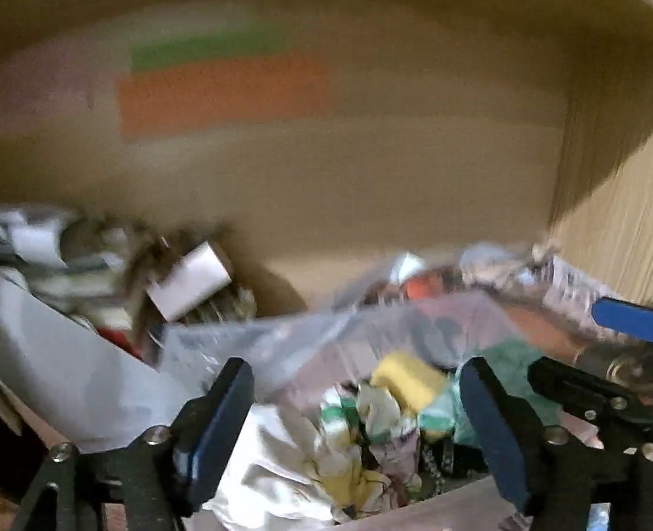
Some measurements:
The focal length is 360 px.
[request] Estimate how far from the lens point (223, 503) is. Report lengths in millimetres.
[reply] 151mm
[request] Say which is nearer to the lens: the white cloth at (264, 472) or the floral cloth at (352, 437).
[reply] The white cloth
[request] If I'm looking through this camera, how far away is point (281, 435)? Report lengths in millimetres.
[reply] 156mm
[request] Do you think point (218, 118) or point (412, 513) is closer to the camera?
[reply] Point (412, 513)
